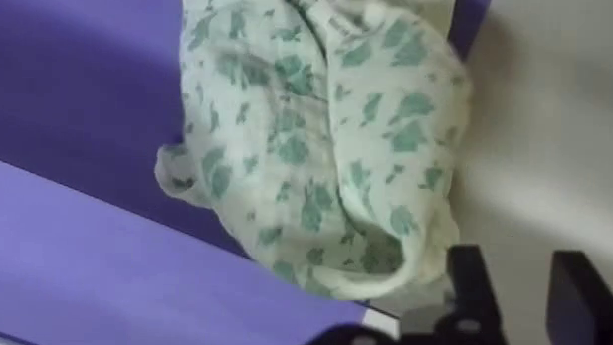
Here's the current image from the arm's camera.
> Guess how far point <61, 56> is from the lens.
About 384 mm.
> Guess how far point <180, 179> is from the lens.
About 386 mm.
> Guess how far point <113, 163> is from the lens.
About 398 mm.
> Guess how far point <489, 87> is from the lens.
About 393 mm.
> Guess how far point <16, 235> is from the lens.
About 406 mm.
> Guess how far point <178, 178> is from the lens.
About 387 mm.
